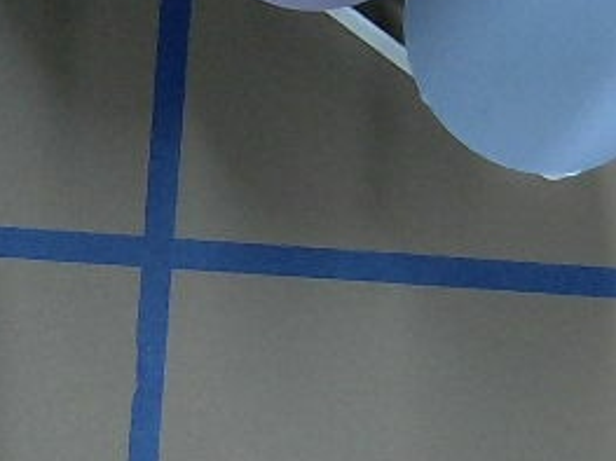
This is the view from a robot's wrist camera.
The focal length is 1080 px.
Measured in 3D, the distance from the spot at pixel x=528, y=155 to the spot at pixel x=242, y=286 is 0.106 metres.
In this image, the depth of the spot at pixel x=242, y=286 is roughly 0.354 metres.
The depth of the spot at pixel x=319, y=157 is 0.360 metres.
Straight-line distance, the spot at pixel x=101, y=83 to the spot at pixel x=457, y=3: 0.126 metres.
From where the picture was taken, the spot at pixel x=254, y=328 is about 0.354 metres away.
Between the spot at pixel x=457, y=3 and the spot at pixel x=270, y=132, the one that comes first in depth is the spot at pixel x=457, y=3.
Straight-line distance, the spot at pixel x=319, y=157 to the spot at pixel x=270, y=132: 0.018 metres.
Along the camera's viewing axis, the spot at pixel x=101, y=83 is 0.350 metres out.
